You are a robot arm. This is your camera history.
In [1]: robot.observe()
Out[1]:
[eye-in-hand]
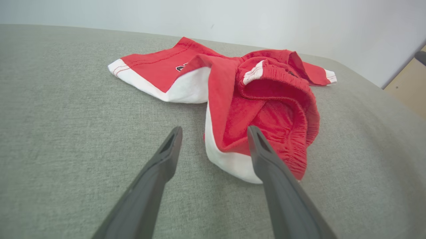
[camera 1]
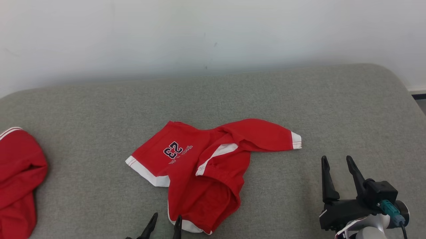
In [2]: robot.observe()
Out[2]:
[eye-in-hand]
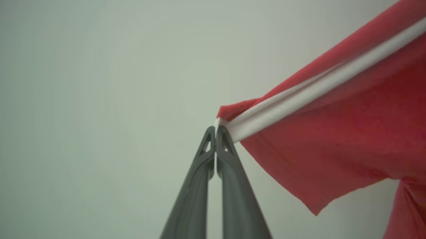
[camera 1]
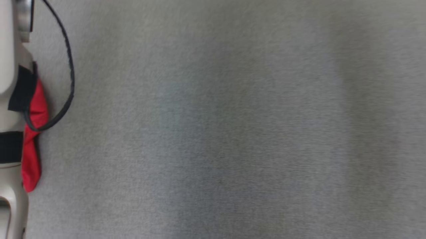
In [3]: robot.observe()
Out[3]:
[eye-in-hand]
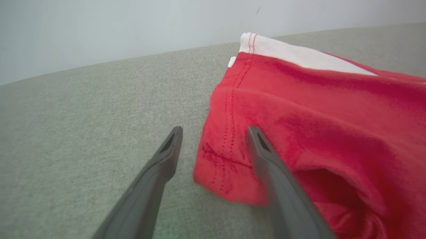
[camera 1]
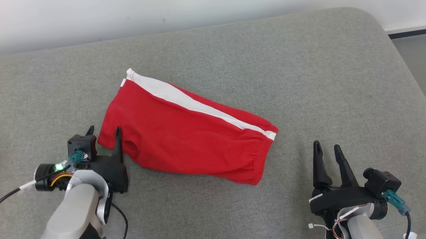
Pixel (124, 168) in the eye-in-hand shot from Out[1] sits 136 millimeters from the camera.
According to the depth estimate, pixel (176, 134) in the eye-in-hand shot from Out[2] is 394 millimeters from the camera.
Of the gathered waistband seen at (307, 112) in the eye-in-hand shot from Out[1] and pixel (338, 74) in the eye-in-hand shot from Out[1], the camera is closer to the gathered waistband seen at (307, 112) in the eye-in-hand shot from Out[1].
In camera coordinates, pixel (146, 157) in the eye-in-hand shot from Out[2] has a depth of 399 millimeters.
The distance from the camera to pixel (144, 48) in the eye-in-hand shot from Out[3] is 406 millimeters.
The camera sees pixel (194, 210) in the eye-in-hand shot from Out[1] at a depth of 132 millimeters.
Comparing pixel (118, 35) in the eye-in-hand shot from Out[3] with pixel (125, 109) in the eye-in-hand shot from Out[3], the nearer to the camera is pixel (125, 109) in the eye-in-hand shot from Out[3].
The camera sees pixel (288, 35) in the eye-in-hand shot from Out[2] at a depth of 362 millimeters.
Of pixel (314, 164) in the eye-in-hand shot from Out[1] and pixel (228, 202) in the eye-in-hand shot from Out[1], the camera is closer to pixel (228, 202) in the eye-in-hand shot from Out[1].
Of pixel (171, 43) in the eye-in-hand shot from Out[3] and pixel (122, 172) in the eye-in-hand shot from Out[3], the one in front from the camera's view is pixel (122, 172) in the eye-in-hand shot from Out[3].
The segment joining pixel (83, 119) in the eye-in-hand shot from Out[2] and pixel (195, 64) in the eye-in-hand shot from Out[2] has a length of 324 millimeters.
